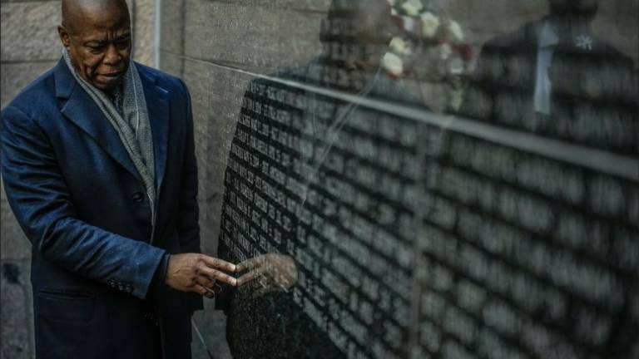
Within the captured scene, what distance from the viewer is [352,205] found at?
2127 mm

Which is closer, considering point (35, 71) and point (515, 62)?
point (515, 62)

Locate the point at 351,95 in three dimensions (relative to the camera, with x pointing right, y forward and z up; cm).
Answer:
(7, 217, 20)

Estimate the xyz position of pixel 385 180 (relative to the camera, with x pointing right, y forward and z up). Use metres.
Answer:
(0.14, 1.94, 0.00)

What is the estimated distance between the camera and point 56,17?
5.71 meters

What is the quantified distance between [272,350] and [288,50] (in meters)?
0.91

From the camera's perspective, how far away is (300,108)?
8.38 feet

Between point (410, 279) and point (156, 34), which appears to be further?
point (156, 34)

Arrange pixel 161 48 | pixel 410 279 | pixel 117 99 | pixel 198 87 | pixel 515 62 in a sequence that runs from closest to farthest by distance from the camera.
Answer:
pixel 515 62
pixel 410 279
pixel 117 99
pixel 198 87
pixel 161 48

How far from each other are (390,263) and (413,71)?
0.39m

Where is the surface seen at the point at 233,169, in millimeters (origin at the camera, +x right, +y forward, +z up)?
(-315, 3402, 38)

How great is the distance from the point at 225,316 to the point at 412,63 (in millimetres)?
1970

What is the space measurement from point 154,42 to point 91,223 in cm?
263

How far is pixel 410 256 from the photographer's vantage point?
1819 mm

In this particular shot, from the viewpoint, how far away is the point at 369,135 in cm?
204

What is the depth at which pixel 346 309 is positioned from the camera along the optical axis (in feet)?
7.07

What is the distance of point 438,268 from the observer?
172 centimetres

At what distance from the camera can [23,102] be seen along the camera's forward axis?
116 inches

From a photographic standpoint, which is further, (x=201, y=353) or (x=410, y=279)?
(x=201, y=353)

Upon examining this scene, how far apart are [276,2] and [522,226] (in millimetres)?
1589

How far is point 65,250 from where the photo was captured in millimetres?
2869

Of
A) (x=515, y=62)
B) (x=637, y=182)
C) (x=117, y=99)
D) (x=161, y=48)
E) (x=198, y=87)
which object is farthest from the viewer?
(x=161, y=48)

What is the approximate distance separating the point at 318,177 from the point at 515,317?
98 centimetres
